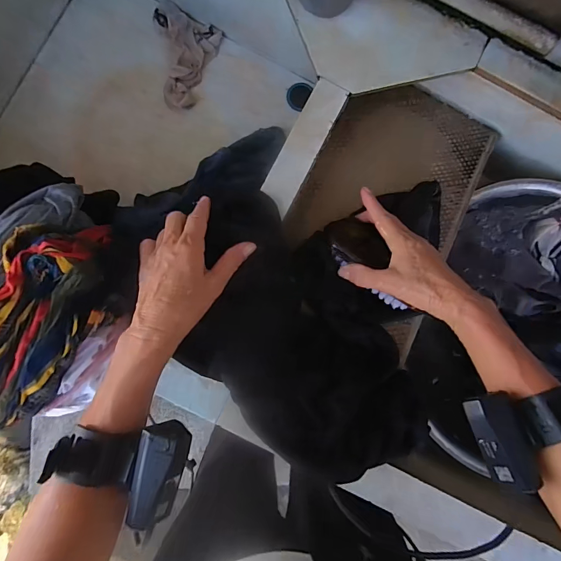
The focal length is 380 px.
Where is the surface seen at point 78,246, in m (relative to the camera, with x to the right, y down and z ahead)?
(-0.183, -0.033, 0.341)

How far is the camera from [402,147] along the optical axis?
482mm

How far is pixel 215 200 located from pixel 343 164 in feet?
0.577

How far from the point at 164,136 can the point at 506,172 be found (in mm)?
541

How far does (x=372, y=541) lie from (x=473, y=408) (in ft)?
0.598

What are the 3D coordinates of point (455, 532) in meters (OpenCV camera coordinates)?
(0.187, 0.266, 0.424)

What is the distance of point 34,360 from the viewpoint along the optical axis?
0.336 metres

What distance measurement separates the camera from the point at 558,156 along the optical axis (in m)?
0.516

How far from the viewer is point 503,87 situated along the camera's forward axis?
0.424 meters

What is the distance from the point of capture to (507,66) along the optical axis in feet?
1.361

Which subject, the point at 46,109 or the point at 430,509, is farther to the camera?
the point at 46,109

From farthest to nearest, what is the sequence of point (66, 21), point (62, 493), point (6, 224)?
point (66, 21) → point (6, 224) → point (62, 493)

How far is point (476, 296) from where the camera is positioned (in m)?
0.362

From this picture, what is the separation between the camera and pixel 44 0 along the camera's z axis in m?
0.528

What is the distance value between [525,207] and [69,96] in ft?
2.320

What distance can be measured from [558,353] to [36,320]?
2.032ft

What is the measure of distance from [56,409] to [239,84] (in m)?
0.510

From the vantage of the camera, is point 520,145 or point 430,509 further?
point 520,145

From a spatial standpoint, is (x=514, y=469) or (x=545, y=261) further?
(x=545, y=261)

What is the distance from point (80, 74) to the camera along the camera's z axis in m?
0.579

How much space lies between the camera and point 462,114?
49.8 centimetres

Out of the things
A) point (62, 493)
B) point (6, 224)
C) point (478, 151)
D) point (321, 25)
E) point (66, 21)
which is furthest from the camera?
point (66, 21)

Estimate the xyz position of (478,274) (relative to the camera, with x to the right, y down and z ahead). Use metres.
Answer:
(0.276, -0.011, 0.526)
